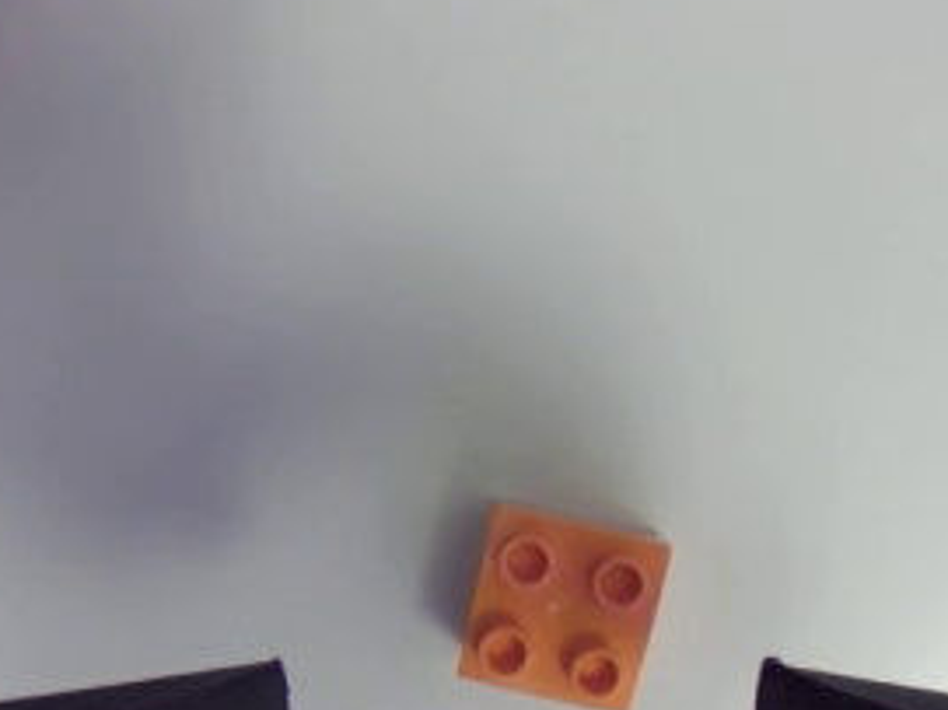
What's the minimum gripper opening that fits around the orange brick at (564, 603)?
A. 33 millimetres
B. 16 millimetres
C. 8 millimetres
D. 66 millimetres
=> A
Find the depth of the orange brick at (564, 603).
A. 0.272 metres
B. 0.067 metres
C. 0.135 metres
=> C
